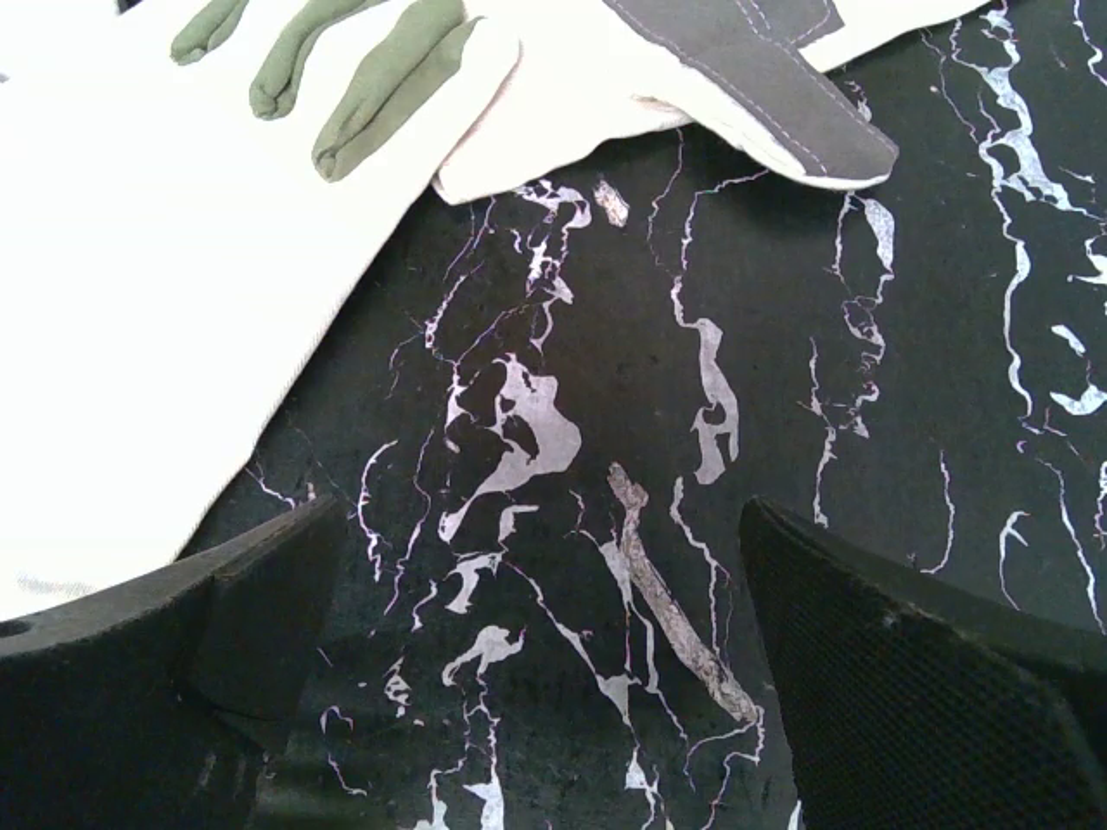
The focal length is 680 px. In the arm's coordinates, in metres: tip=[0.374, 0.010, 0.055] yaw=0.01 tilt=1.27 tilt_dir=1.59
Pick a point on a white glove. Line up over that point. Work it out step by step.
White glove: at (139, 310)
Going straight down, the gripper lands at: (549, 550)
Gap right in the image ≈ -0.120 m
Gap up in the image ≈ 0.066 m
Image right, in the arm's axes = (cos(yaw), sin(yaw)) = (cos(0.01), sin(0.01)) = (1.000, 0.010)
Image up, in the arm's axes = (-sin(yaw), cos(yaw)) = (-0.010, 1.000)
Move = gap right * image right + gap up * image up = -0.120 * (1.000, 0.010) + 0.066 * (-0.010, 1.000) = (-0.121, 0.065) m
New position = tip + move = (0.374, 0.010) + (-0.121, 0.065) = (0.253, 0.075) m
Length of the move = sqrt((-0.121)^2 + 0.065^2) = 0.137 m
Lined up before moving (within 0.02 m)? 0.137 >= 0.02, so no
